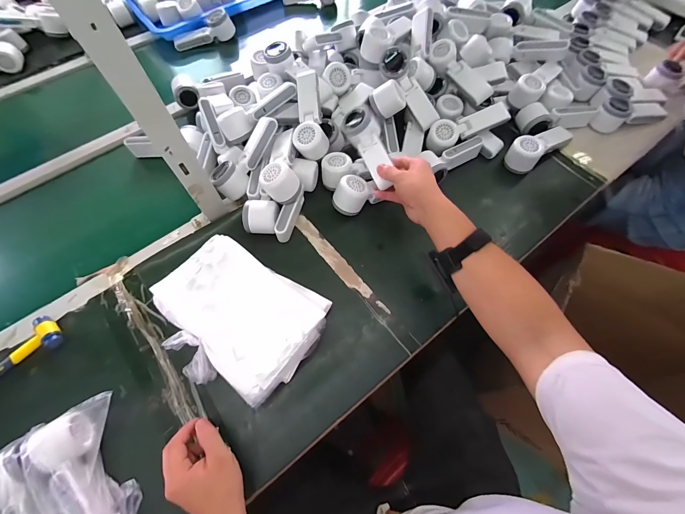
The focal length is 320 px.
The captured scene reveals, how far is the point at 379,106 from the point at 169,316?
0.527 m

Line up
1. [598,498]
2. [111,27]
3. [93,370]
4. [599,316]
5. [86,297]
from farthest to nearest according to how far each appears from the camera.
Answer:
[599,316], [86,297], [93,370], [111,27], [598,498]

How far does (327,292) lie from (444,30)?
656 millimetres

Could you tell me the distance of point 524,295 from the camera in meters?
0.373

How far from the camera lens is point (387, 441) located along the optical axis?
40.06 inches

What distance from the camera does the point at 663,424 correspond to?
25.4 cm

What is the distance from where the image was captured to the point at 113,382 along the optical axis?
479 millimetres

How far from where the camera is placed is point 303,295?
49.1 centimetres

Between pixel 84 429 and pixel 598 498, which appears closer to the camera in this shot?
pixel 598 498

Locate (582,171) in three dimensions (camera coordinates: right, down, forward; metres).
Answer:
(0.496, -0.176, 0.651)

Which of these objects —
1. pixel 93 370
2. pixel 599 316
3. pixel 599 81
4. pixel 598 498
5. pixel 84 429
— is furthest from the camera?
pixel 599 316

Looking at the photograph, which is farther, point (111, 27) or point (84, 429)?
point (84, 429)

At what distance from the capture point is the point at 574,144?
0.748 m

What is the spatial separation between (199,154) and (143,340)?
1.220 feet

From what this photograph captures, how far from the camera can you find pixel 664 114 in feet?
2.254

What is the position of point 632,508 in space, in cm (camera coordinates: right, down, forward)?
(21.1, 18.2, 22.8)

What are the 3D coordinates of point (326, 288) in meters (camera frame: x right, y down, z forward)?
(-0.027, 0.054, 0.539)

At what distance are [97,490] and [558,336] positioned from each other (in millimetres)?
583

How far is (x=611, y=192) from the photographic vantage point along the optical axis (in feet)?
2.651

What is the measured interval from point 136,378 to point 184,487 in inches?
7.63

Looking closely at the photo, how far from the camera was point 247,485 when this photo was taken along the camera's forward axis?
0.410 m

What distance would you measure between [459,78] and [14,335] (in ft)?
3.058

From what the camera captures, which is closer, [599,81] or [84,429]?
[84,429]
